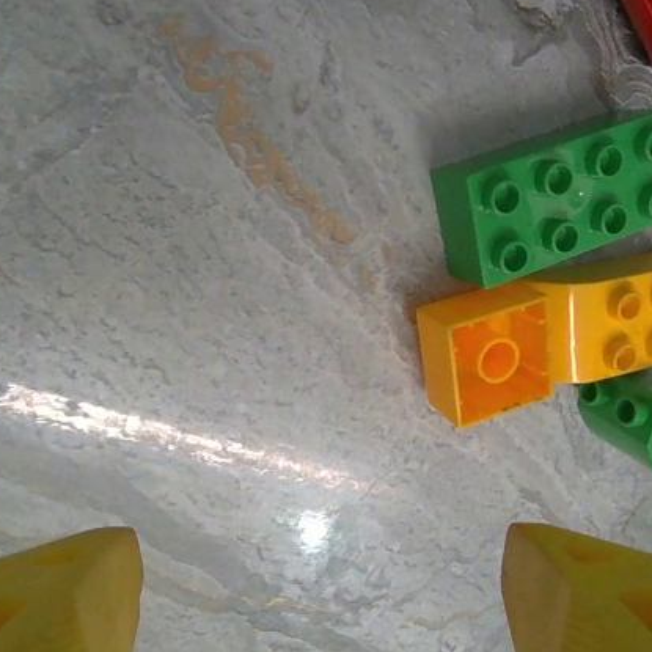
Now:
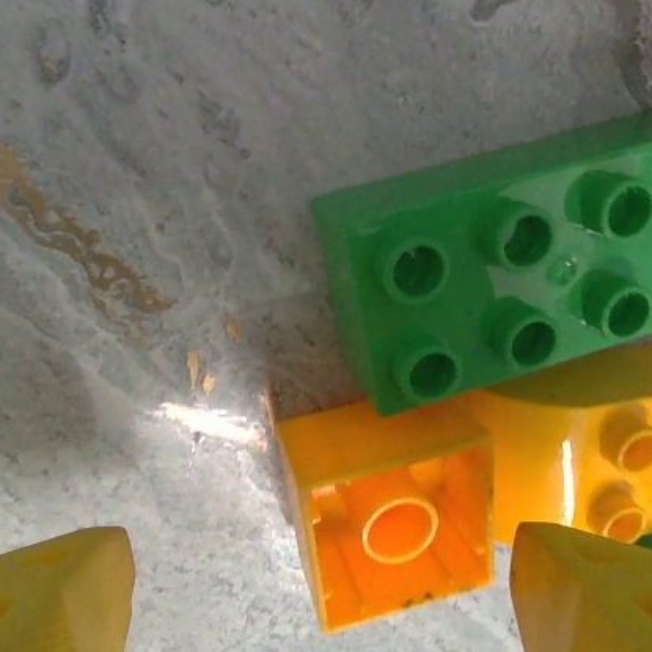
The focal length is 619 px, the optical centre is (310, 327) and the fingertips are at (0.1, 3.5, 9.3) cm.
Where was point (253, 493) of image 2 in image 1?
[397, 362]
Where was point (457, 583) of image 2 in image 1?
[533, 396]
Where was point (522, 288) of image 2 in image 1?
[558, 208]
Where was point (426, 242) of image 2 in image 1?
[510, 181]
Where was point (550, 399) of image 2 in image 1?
[575, 280]
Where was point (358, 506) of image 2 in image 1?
[476, 343]
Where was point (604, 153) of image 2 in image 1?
[592, 132]
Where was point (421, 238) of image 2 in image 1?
[507, 179]
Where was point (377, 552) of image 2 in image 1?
[486, 375]
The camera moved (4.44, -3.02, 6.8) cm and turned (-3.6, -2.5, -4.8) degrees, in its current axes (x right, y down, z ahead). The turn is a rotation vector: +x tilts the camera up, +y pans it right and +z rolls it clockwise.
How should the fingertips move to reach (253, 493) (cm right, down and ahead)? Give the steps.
Match in image 1: (397, 362)
Lens distortion: small
Corrected for the turn = (397, 362) rotated by (3.6, 2.5, 4.8) degrees = (423, 332)
Disparity in x = 423 - 253 = 170 px
Pixels from centre = 423 - 310 = 113 px
Depth = (focal length × move right - pixels from centre × move ahead) / disparity = (619 × 4.44 - 113 × 6.8) / 170 = (2748.36 - 768.4) / 170 = 1979.96 / 170 = 11.6 cm
Right of the camera = (x - centre x) × depth / focal length = (253 - 310) × 11.6 / 619 = -1.1 cm
Down from the camera = (y - centre y) × depth / focal length = (493 - 327) × 11.6 / 619 = 3.1 cm
Offset = (right, down, depth) - fingertips = (-1.1, 3.1, 11.6) - (0.1, 3.5, 9.3) = (-1.2, -0.4, 2.3) cm
Between the fingers? no
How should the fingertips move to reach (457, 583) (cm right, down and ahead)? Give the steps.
Match in image 1: (533, 396)
Lens distortion: small
Corrected for the turn = (533, 396) rotated by (3.6, 2.5, 4.8) degrees = (558, 377)
Disparity in y = 377 - 583 = -206 px
Pixels from centre = 377 - 327 = 50 px
Depth = (focal length × move down - pixels from centre × move ahead) / disparity = (619 × (-3.02) - 50 × 6.8) / (-206) = (-1869.38 - 340) / (-206) = -2209.38 / (-206) = 10.7 cm
Right of the camera = (x - centre x) × depth / focal length = (457 - 310) × 10.7 / 619 = 2.5 cm
Down from the camera = (y - centre y) × depth / focal length = (583 - 327) × 10.7 / 619 = 4.4 cm
Offset = (right, down, depth) - fingertips = (2.5, 4.4, 10.7) - (0.1, 3.5, 9.3) = (2.4, 0.9, 1.4) cm
Between the fingers? maybe
